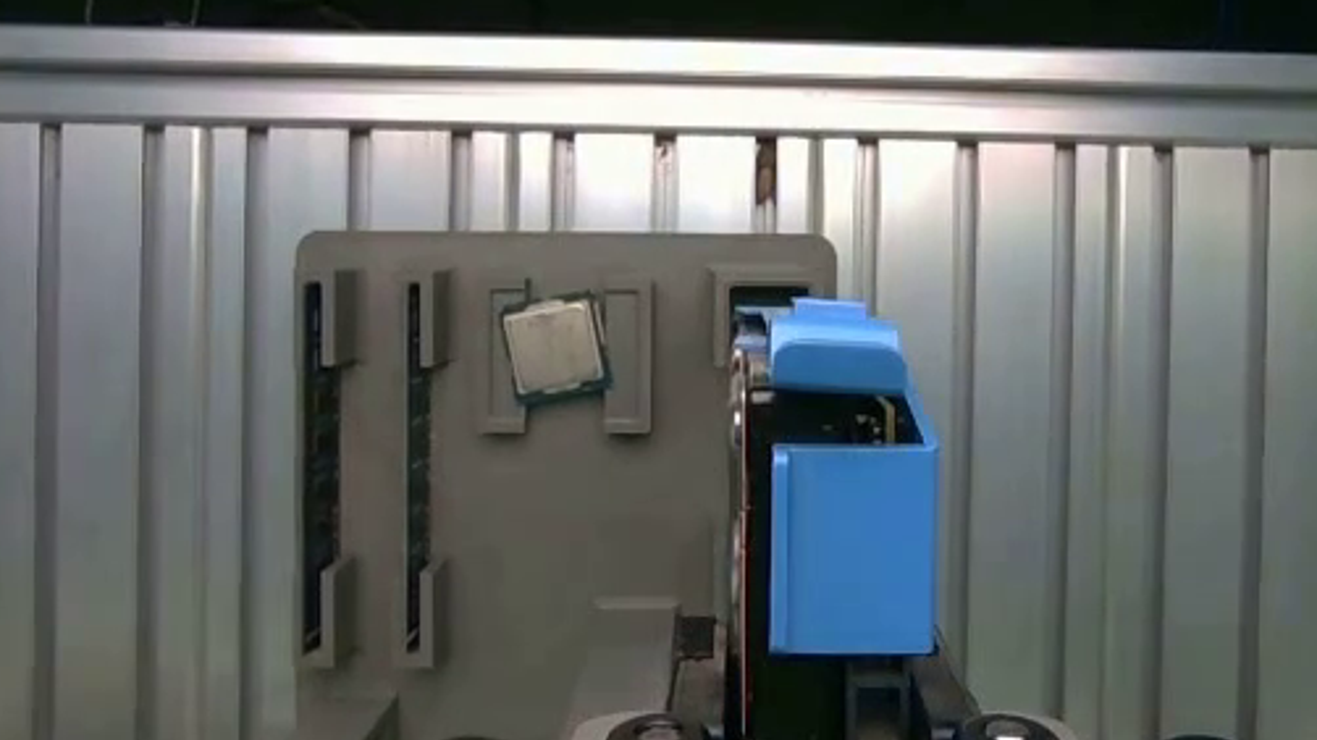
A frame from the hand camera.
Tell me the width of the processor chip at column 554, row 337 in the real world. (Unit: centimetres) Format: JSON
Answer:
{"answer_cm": 3.4}
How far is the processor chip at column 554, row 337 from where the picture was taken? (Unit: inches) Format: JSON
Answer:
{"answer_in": 15.2}
